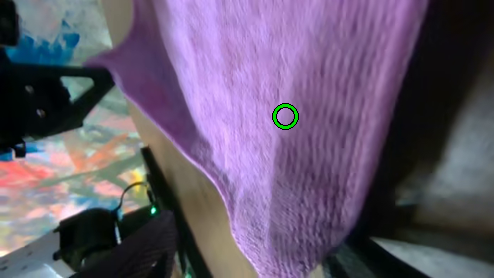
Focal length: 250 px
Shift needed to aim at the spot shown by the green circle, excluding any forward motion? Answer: Right 0.013 meters / up 0.045 meters.
